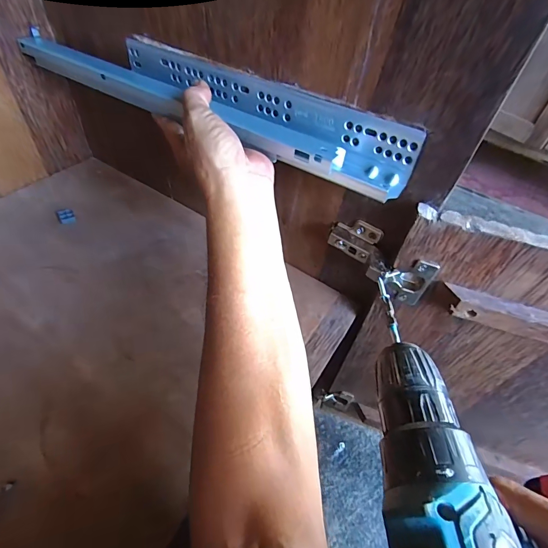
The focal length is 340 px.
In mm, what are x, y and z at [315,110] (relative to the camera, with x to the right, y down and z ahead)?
(39, -150, 313)

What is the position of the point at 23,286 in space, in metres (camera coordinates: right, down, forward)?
(-0.290, 0.014, 0.396)

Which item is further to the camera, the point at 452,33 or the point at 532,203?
the point at 532,203

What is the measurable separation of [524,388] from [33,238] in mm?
643

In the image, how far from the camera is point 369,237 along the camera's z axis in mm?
364

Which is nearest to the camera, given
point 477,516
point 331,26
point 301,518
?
point 477,516

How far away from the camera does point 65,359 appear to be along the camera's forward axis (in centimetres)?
34.3

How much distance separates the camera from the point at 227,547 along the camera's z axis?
19.0cm

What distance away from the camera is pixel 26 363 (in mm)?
336

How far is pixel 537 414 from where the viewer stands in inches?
17.03

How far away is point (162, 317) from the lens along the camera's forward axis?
1.263 feet

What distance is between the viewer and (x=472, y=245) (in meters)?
0.299

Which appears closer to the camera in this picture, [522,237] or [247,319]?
[247,319]

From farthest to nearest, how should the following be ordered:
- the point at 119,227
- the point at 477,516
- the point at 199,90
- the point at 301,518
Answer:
the point at 119,227
the point at 199,90
the point at 301,518
the point at 477,516

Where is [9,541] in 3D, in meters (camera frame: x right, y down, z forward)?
(-0.193, 0.195, 0.249)

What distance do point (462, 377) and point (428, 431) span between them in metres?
0.328

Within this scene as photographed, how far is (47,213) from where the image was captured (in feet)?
1.573

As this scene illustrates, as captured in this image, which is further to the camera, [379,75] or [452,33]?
[379,75]

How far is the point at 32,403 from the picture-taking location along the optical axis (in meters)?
0.316

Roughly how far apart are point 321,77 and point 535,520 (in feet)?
1.068

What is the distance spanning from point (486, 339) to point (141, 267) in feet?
1.361

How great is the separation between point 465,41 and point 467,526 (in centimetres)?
27.4

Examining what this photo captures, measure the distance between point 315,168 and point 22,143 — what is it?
0.455 metres
